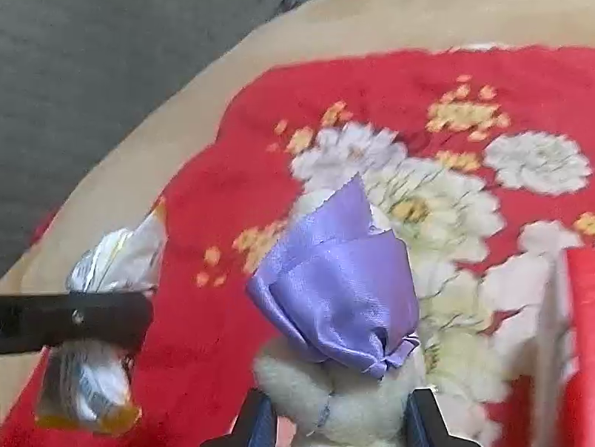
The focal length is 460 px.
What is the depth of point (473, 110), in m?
0.501
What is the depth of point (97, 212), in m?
0.581
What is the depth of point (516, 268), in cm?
33.5
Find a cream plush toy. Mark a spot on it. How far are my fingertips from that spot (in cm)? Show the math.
Where the fingertips would meet: at (348, 408), depth ≈ 12.9 cm
Cream plush toy: at (343, 365), depth ≈ 11.4 cm
Ahead = object depth − fingertip depth = 11.4 − 12.9 = -1.5 cm
Right of the fingertips ≈ -0.1 cm
Down from the fingertips ≈ -1.5 cm
Straight-line distance = √(ahead² + right² + down²) = √((-1.5)² + (-0.1)² + (-1.5)²) = 2.1 cm
